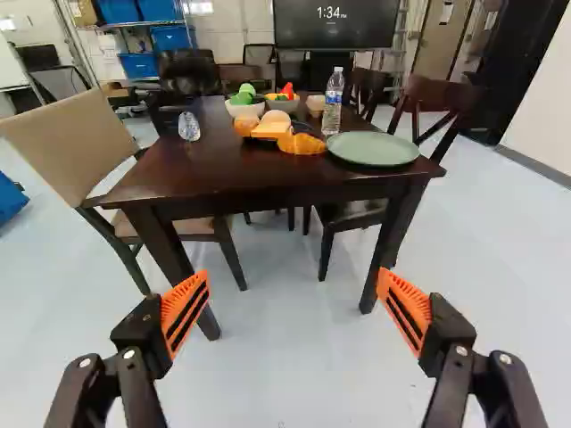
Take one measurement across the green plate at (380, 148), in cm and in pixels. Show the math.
Physical span ≈ 24.6 cm
Endpoints: (327, 145), (419, 151)
Span in the image = √((419 - 327)² + (151 - 145)²) = 92 px
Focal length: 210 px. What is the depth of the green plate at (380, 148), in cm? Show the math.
Distance = focal length × physical span / span in the image = 210 × 24.6 / 92 = 56.2 cm
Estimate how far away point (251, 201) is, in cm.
47.8
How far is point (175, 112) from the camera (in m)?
2.47
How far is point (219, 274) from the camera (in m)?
1.14
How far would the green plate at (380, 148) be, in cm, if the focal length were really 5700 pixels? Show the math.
Distance = focal length × physical span / span in the image = 5700 × 24.6 / 92 = 1524.1 cm
